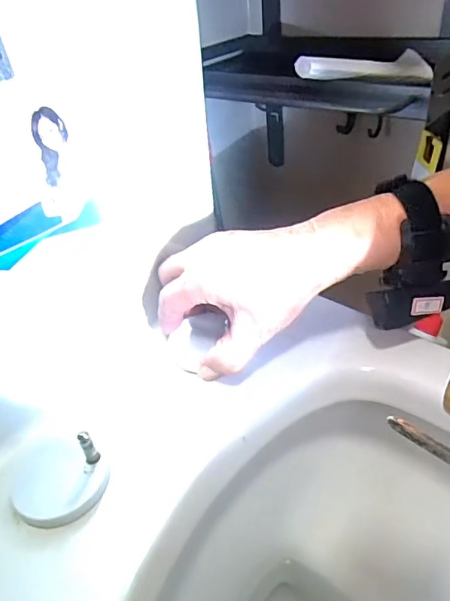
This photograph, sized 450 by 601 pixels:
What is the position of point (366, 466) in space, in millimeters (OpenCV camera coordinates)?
(127, 149, 425)

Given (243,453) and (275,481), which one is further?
(275,481)

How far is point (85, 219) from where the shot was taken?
31.5 cm

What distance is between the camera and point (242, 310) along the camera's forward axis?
1.104 ft

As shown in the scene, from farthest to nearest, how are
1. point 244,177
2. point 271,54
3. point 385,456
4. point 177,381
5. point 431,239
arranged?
point 244,177 > point 271,54 > point 385,456 > point 177,381 > point 431,239

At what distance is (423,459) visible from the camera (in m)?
0.41

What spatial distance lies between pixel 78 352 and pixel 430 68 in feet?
1.51

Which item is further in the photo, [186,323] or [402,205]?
[186,323]

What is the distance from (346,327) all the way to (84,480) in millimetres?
231

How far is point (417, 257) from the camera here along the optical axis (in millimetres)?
325

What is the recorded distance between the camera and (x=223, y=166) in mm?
739

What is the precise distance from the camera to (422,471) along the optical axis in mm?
410

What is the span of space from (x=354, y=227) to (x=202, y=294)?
0.12 metres

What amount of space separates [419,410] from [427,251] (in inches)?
4.69

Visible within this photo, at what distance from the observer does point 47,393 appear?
14.26 inches

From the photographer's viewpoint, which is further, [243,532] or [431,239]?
[243,532]

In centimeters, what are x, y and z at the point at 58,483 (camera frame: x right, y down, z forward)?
(-10.5, 11.5, 29.8)

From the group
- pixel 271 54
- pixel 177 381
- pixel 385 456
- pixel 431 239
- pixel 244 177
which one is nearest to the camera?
pixel 431 239

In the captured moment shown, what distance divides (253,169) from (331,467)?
46.4 centimetres

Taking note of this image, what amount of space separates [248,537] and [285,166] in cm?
50.9

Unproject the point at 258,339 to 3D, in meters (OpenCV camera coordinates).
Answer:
(0.024, 0.028, 0.339)

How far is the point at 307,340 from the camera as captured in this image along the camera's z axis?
15.19 inches

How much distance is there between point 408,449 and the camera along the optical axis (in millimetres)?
414
